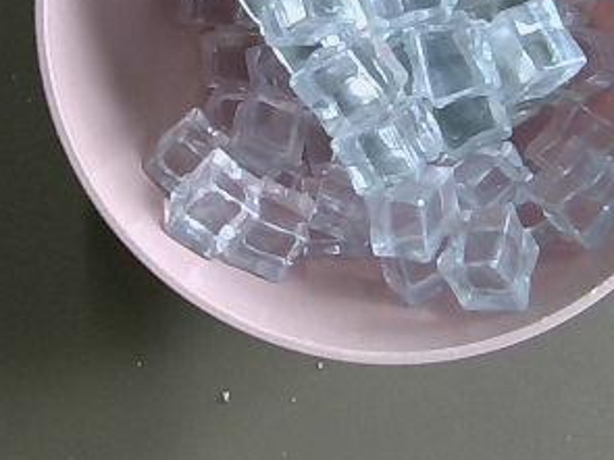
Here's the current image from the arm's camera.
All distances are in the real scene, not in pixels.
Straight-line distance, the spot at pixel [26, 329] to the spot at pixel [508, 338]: 7.3 inches.
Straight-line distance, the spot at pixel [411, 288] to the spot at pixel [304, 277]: 1.4 inches.
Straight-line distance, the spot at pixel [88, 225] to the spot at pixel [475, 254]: 6.0 inches.
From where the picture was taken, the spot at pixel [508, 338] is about 10.9 inches away.
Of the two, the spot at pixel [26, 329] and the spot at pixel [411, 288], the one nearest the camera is the spot at pixel [411, 288].
